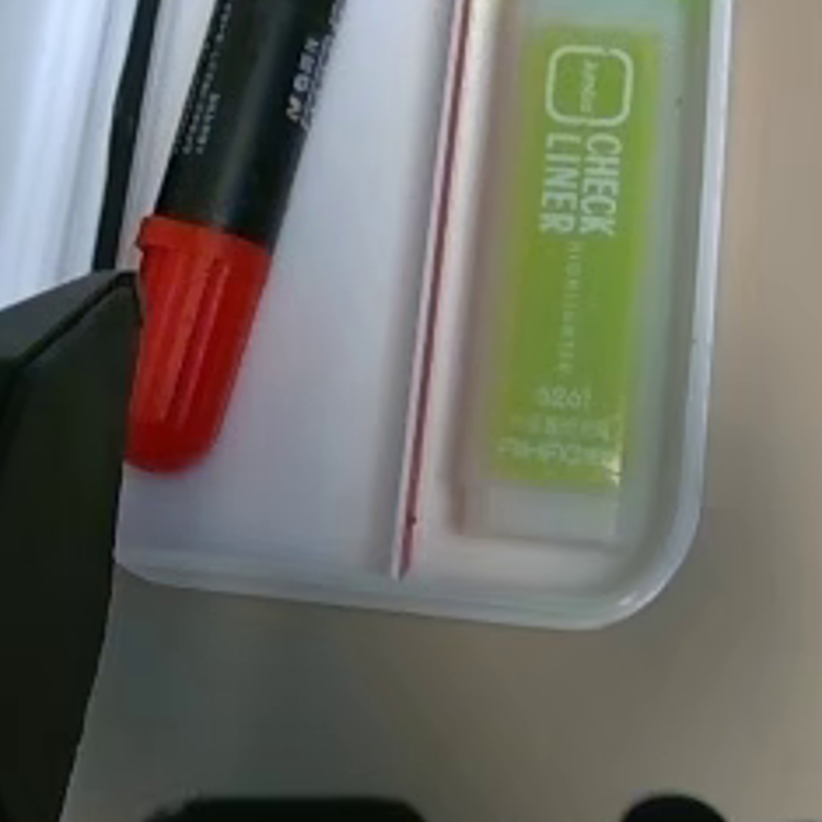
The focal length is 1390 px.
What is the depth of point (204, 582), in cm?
18.6
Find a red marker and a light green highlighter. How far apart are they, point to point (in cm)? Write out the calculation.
Red marker: pixel (211, 229), depth ≈ 18.7 cm
Light green highlighter: pixel (561, 445), depth ≈ 18.6 cm
Difference in the image plane ≈ 5.5 cm
Depth difference = 18.7 - 18.6 = 0.1 cm
Straight-line distance = √(difference in the image plane² + depth difference²) = √(5.5² + 0.1²) = 5.5 cm
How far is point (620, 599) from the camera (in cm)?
18.2
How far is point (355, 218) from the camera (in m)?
0.20
